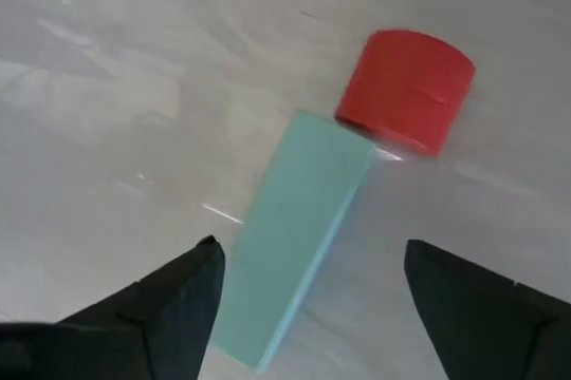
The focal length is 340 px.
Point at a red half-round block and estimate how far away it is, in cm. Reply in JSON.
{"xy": [407, 77], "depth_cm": 10.2}
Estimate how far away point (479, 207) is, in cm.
11.5
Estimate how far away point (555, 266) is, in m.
0.109
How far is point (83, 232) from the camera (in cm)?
15.8
